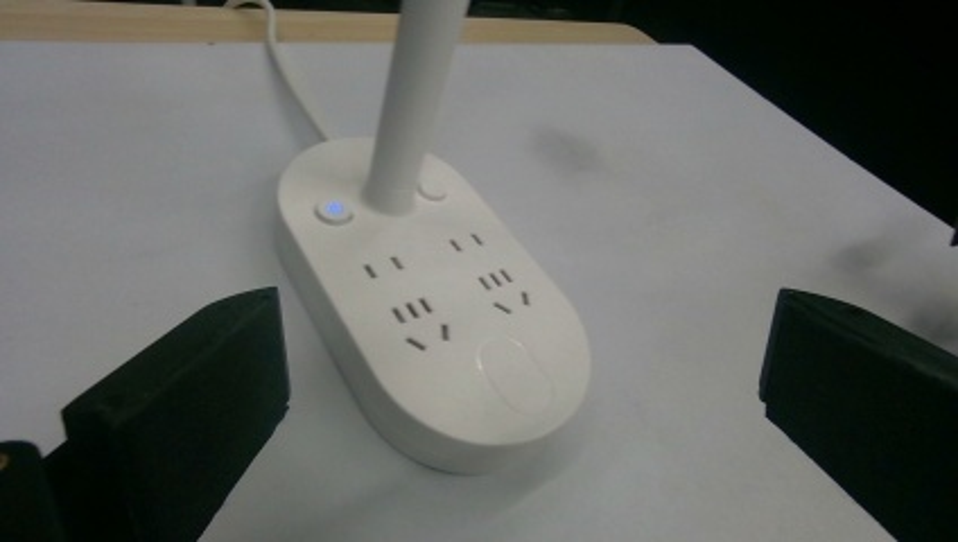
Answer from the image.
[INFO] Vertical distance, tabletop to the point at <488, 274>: 0.030m
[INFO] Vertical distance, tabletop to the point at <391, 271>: 0.031m
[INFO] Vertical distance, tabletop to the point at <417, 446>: 0.017m
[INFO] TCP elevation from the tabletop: 0.107m
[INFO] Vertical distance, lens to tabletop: 0.191m
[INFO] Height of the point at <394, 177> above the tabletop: 0.053m
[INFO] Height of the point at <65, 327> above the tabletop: 0.000m
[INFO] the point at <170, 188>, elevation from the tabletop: 0.000m
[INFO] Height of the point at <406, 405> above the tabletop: 0.032m
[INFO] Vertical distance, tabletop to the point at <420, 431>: 0.027m
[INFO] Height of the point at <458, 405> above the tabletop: 0.032m
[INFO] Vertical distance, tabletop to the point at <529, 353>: 0.031m
